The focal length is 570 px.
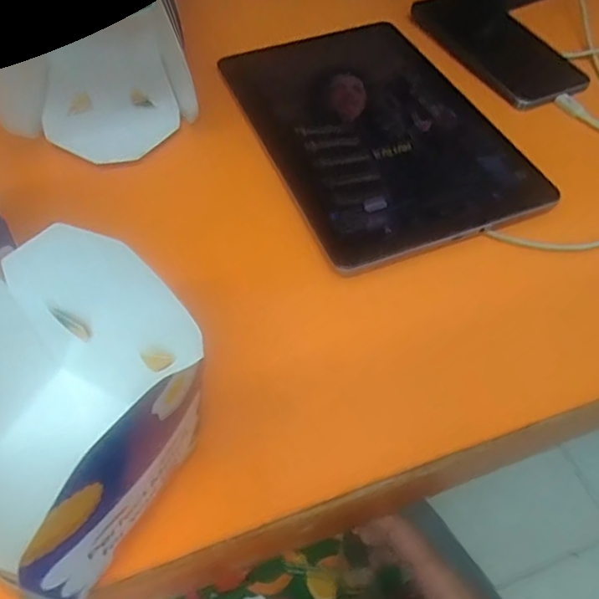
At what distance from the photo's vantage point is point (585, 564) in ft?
3.420

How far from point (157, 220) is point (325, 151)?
127 millimetres

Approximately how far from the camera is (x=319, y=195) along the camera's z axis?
37.8cm

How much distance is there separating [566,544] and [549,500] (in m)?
0.080

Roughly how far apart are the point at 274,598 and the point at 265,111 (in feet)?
1.274

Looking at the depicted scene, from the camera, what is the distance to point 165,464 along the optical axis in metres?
0.240

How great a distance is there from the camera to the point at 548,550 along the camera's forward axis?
1.050m

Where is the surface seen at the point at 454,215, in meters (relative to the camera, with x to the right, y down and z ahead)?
(0.100, -0.054, 0.367)

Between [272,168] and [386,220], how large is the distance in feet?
0.300

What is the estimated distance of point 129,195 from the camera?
1.284 feet

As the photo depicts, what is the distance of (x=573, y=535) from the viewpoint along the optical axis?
105.8cm

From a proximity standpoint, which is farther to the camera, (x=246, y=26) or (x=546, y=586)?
(x=546, y=586)

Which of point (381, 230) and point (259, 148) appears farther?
point (259, 148)

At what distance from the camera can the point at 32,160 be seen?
0.392 meters

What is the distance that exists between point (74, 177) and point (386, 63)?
26.3 cm

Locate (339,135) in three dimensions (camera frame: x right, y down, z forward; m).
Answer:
(0.029, -0.119, 0.412)

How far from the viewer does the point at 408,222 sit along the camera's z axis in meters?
0.365

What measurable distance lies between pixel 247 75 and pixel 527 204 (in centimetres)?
23.6

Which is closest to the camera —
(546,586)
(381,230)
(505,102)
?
(381,230)

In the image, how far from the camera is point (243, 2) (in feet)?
1.906

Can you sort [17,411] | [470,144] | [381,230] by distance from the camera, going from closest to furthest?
[17,411] → [381,230] → [470,144]

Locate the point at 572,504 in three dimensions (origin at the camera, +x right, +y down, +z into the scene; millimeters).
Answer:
(515, 385, 1071)
